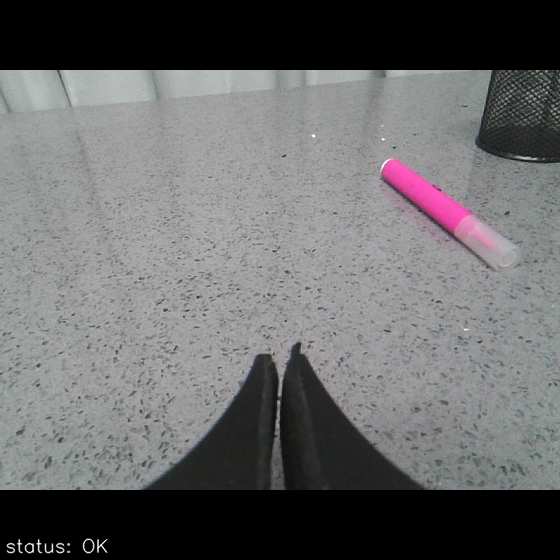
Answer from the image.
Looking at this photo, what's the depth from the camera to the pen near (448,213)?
about 259 mm
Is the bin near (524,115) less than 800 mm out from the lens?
yes
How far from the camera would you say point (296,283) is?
about 228 mm
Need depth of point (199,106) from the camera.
about 525 mm
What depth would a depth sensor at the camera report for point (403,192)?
about 301 mm
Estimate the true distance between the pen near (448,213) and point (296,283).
about 106 mm
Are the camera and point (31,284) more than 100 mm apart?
yes
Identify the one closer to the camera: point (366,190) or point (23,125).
point (366,190)
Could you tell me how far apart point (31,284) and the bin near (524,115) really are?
about 368 mm
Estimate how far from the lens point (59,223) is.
about 298 mm
